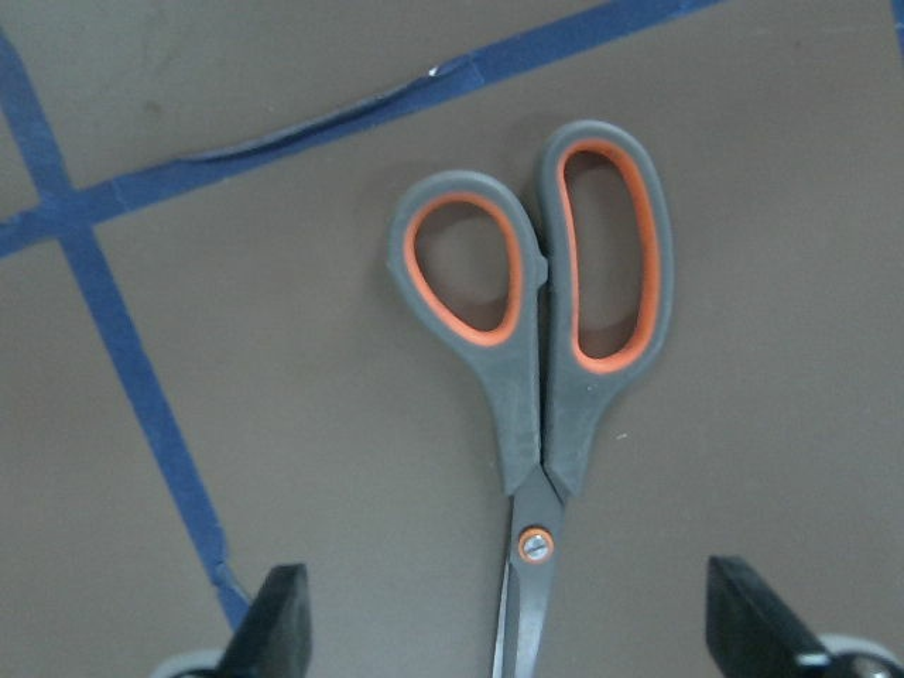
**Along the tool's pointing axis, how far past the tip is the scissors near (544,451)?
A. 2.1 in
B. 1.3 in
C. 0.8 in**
B

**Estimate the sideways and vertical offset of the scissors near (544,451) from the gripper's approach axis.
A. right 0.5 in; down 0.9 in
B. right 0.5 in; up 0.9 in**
B

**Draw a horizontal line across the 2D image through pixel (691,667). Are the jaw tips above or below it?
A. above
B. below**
A

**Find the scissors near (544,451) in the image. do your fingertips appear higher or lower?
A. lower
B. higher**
A

